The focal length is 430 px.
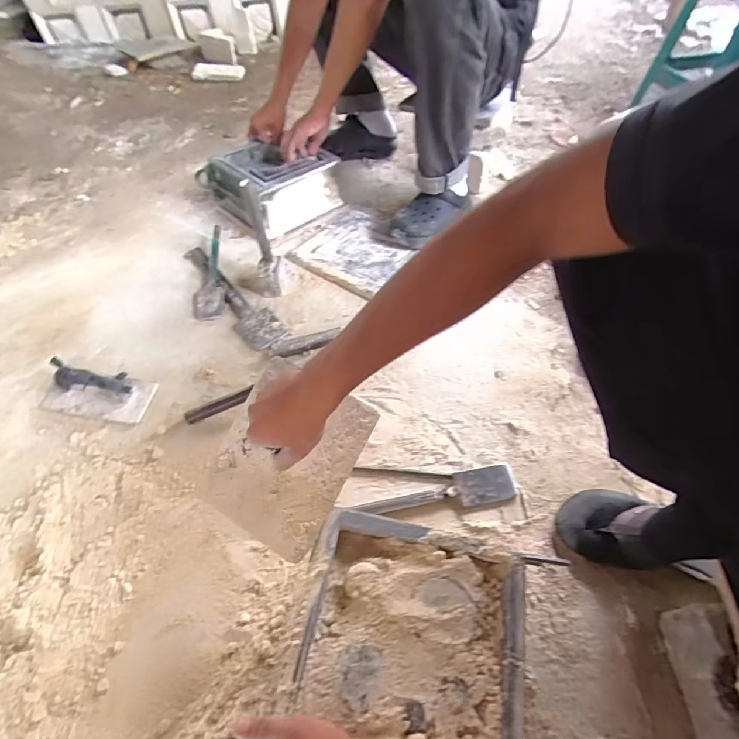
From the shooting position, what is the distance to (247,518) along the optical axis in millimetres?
518

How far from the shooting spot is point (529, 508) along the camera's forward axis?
2.134 feet

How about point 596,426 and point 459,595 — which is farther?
point 596,426

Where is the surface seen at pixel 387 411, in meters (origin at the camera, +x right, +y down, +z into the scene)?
(0.031, 0.074, 0.763)

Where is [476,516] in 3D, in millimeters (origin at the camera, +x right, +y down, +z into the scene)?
(160, 221, 643)

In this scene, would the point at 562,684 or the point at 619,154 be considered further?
the point at 562,684

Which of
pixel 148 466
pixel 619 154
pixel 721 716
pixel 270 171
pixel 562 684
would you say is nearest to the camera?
pixel 619 154

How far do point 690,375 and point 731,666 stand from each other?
346 mm

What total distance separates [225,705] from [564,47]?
2.39 metres

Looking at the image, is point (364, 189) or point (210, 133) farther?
point (210, 133)

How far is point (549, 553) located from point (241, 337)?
65.1 cm

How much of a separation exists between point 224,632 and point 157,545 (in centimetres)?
16.5

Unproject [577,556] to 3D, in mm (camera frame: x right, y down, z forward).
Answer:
(289, 260, 597)

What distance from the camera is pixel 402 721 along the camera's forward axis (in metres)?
0.41

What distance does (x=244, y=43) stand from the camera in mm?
1748

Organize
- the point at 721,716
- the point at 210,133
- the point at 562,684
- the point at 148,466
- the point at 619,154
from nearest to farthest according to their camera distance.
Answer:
the point at 619,154 → the point at 721,716 → the point at 562,684 → the point at 148,466 → the point at 210,133

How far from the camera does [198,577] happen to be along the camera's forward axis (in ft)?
1.99

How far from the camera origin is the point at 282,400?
0.43 m

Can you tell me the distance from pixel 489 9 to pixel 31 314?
105.2 cm

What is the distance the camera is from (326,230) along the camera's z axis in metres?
1.04

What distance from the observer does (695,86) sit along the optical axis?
0.24 m

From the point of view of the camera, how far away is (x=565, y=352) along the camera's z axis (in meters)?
0.82

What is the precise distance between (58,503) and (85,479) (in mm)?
46
